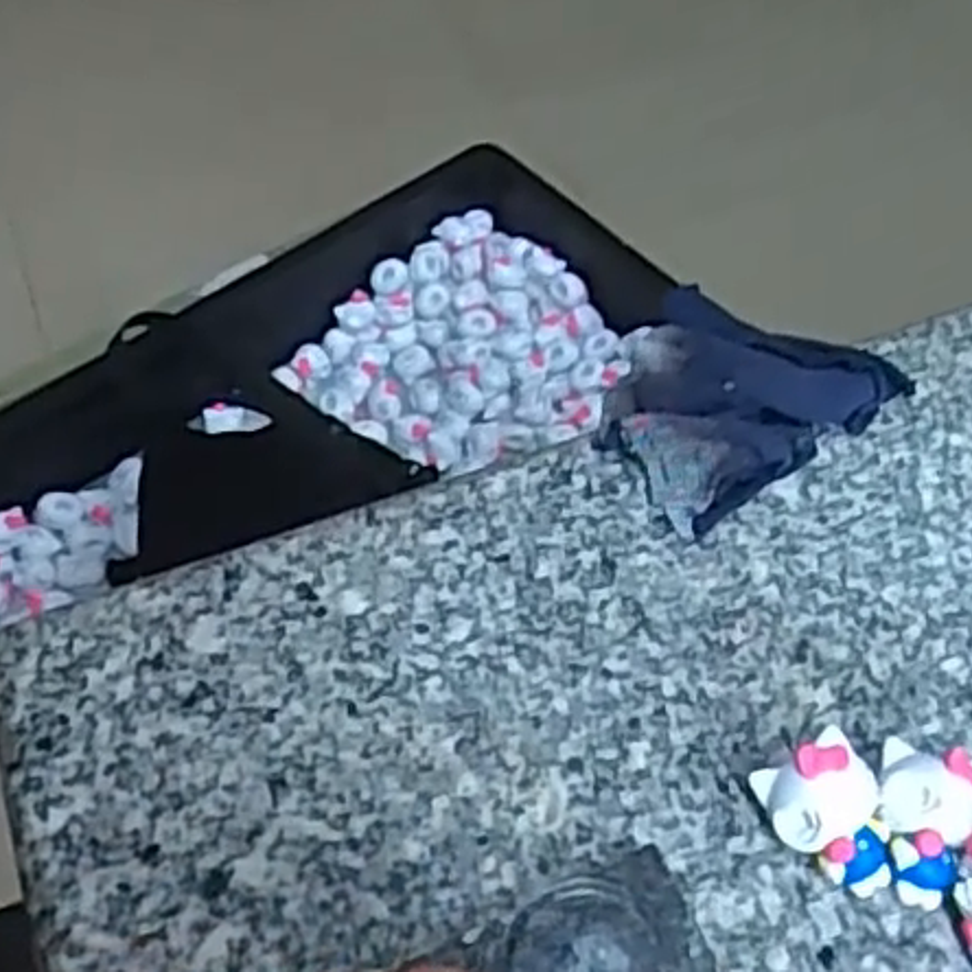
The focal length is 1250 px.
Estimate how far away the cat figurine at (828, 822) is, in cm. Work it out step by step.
Edge pixels: (793, 748), (881, 890)
Physical span: about 3.9 cm
Apparent span = sqrt((881 - 793)^2 + (890 - 748)^2) = 167 px
Depth = focal length * physical span / apparent span = 1250 * 3.9 / 167 = 29.2 cm
